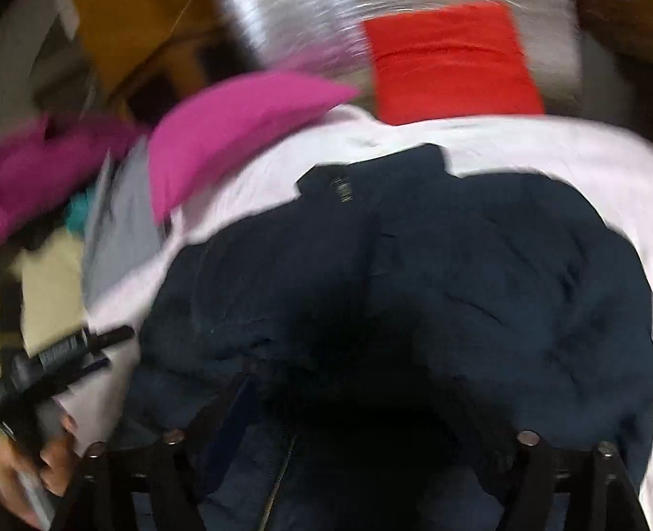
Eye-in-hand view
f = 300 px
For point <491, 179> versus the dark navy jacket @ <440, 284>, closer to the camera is the dark navy jacket @ <440, 284>.
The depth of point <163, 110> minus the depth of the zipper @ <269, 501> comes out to 615 mm.
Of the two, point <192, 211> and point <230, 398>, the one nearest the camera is point <230, 398>.
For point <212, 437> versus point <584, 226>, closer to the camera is point <212, 437>.
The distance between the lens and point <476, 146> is 389 mm.
